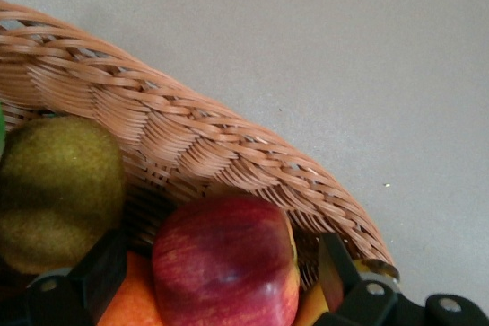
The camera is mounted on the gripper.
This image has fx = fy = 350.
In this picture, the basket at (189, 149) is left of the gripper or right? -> left
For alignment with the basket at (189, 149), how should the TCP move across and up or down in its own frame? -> left 1.6 cm and up 4.9 cm
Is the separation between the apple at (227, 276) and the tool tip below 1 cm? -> no
